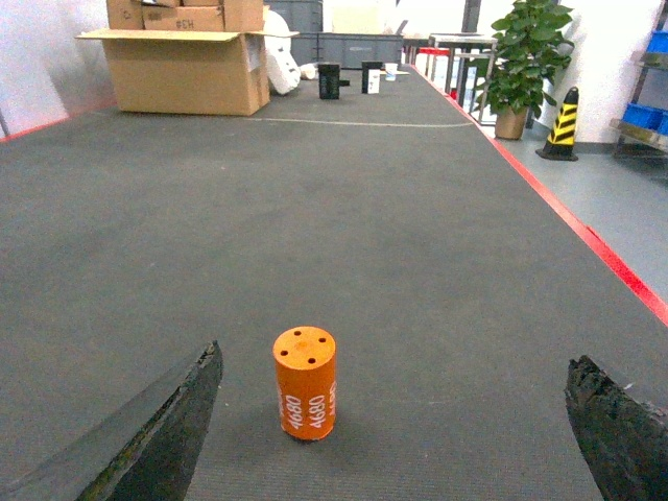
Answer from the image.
Need the left-right offset of the cap wrt the fingertips.
A) left: 37 millimeters
B) right: 37 millimeters
Answer:
A)
How far forward is the cap, measured from the fingertips along where the gripper points?
A) 284 millimeters
B) 130 millimeters
C) 59 millimeters
Answer:
B)
